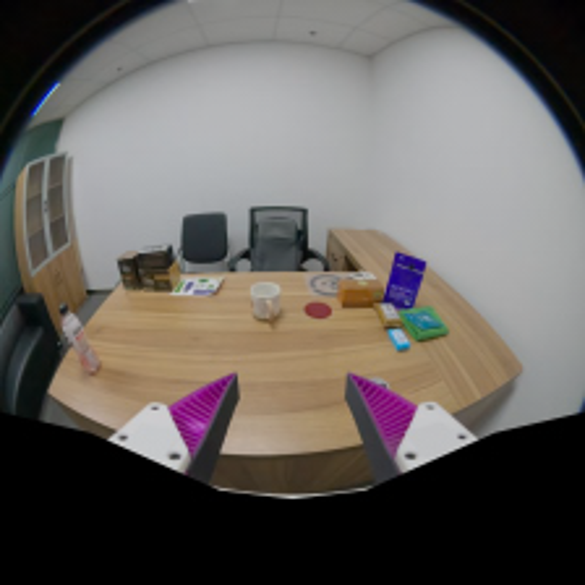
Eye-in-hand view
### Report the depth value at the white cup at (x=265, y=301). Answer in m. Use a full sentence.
From the viewpoint of this photo, the white cup at (x=265, y=301) is 0.638 meters away.

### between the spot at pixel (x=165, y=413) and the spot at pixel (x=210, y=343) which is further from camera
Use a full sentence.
Of the spot at pixel (x=165, y=413) and the spot at pixel (x=210, y=343), the one farther from the camera is the spot at pixel (x=210, y=343).

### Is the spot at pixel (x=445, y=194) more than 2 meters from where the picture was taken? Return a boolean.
False

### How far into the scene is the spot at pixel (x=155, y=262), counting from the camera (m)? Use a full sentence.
The spot at pixel (x=155, y=262) is at a depth of 0.733 meters.

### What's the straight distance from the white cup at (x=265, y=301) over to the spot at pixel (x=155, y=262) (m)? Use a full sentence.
The Euclidean distance from the white cup at (x=265, y=301) to the spot at pixel (x=155, y=262) measures 0.463 meters.

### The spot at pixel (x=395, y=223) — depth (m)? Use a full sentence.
The spot at pixel (x=395, y=223) has a depth from the camera of 1.512 meters.

